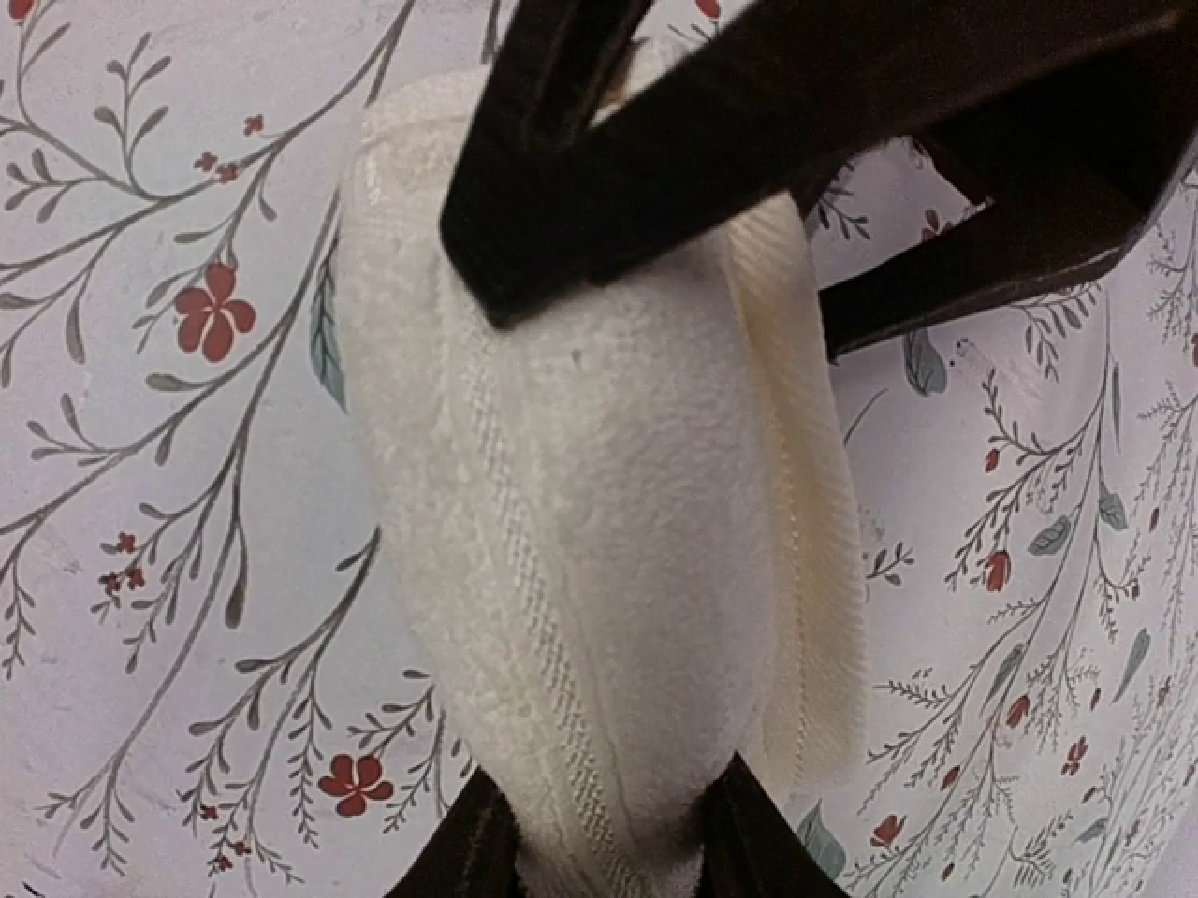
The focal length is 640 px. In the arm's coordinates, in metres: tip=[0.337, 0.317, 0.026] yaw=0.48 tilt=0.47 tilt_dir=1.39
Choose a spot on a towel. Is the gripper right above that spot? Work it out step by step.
Towel: at (618, 506)
Going straight down, the gripper lands at: (610, 771)
Error right in the picture: about -0.008 m
Error up in the picture: about 0.048 m
Picture right, in the arm's axes = (cos(yaw), sin(yaw)) = (cos(0.48), sin(0.48)) = (0.887, 0.462)
Picture up, in the arm's axes = (-sin(yaw), cos(yaw)) = (-0.462, 0.887)
Move = error right * picture right + error up * picture up = -0.008 * (0.887, 0.462) + 0.048 * (-0.462, 0.887) = (-0.029, 0.039) m
New position = tip + move = (0.337, 0.317) + (-0.029, 0.039) = (0.308, 0.356) m
Distance to move = sqrt((-0.029)^2 + 0.039^2) = 0.049 m
Lined up (within 0.02 m)? 0.049 >= 0.02, so no
